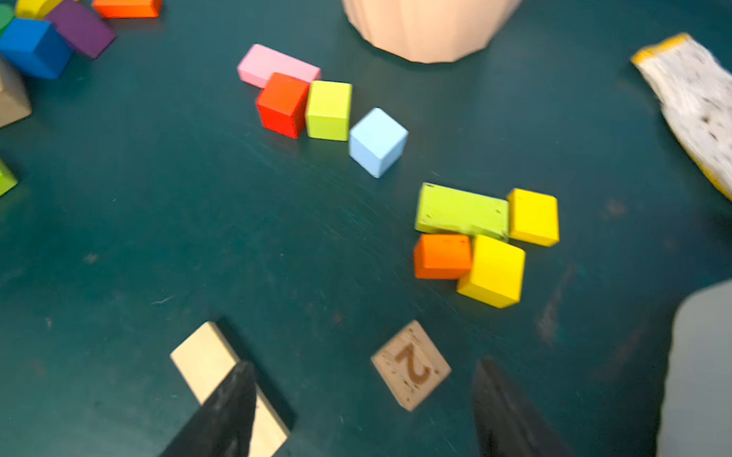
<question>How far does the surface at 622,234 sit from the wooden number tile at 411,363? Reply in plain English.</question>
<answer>Estimated: 7.5 in.</answer>
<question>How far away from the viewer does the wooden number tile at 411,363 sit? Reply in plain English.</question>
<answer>Roughly 8.1 in from the viewpoint.</answer>
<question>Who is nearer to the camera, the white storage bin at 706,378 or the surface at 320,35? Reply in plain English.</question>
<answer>The white storage bin at 706,378 is nearer.</answer>
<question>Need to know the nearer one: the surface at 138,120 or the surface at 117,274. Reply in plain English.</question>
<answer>The nearer one is the surface at 117,274.</answer>
